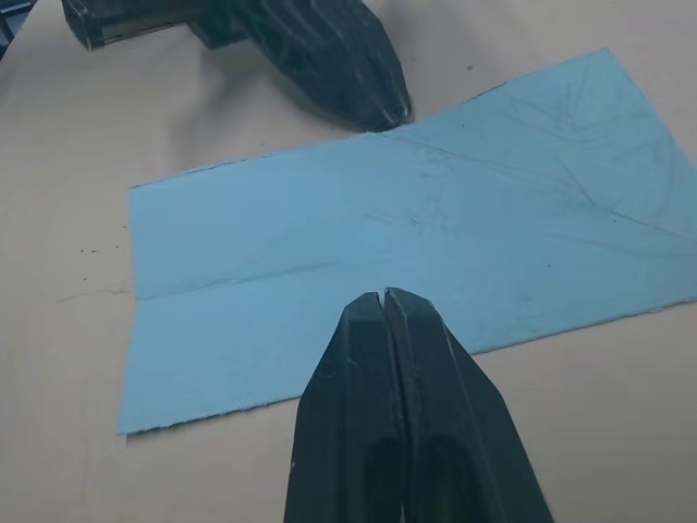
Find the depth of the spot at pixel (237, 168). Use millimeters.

about 139 mm

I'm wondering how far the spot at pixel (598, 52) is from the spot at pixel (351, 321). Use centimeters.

about 13 cm

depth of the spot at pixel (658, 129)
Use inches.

about 5 in

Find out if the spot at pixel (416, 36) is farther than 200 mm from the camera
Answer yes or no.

no

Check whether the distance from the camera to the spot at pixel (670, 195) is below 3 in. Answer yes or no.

no

